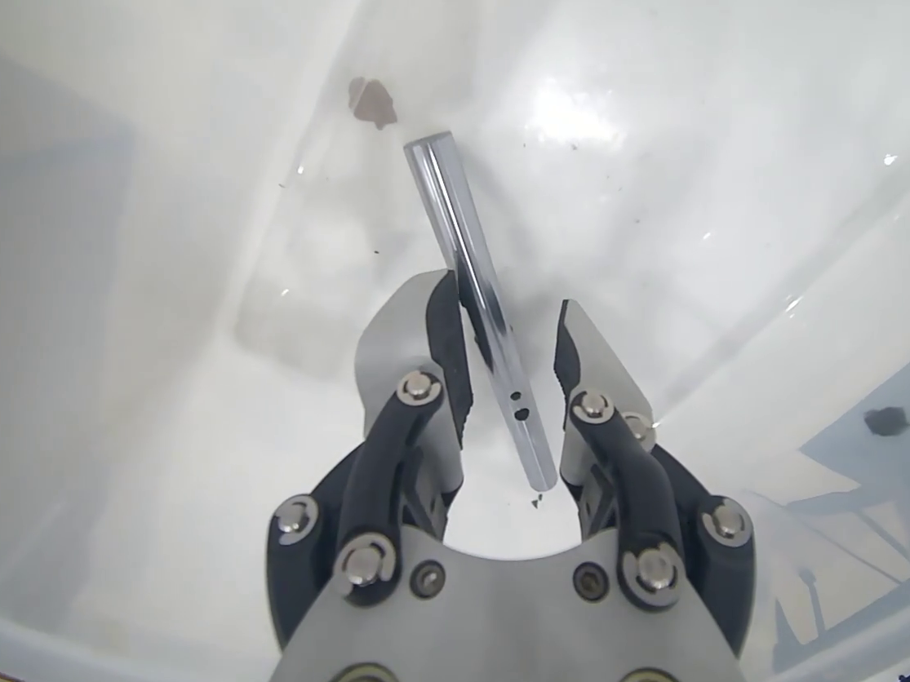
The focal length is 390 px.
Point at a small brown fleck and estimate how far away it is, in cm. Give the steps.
Position in the image: (372, 104)
Edges: (351, 112), (389, 93)
Apparent size = sqrt((389 - 351)^2 + (112 - 93)^2) = 42 px
True size: about 1.1 cm
Distance from the camera = focal length * true size / apparent size = 390 * 1.1 / 42 = 10.2 cm
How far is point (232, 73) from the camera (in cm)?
9.8
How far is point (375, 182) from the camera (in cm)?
11.5
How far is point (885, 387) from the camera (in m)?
0.167
